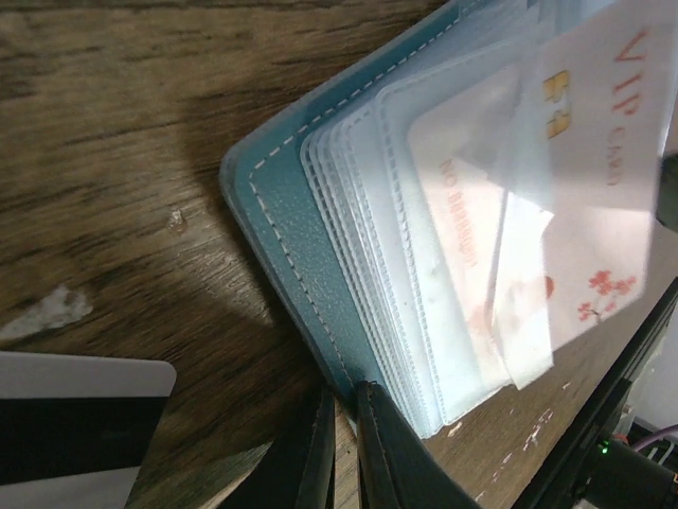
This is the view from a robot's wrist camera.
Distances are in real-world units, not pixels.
What's the distance between the spot at (281, 73) and the spot at (624, 432)?
=> 57.6cm
Between the spot at (629, 18) and the spot at (624, 432), which is further from where the shot was taken?
=> The spot at (624, 432)
Which one is closer to the lens, the spot at (297, 484) or the spot at (280, 335), in this image?
=> The spot at (297, 484)
The spot at (281, 73) is how far from the camera?
=> 6.3cm
please estimate depth for the spot at (331, 79)
=> 6.4cm
Determine the distance from the spot at (331, 79) to the spot at (629, 18).
=> 4.9cm
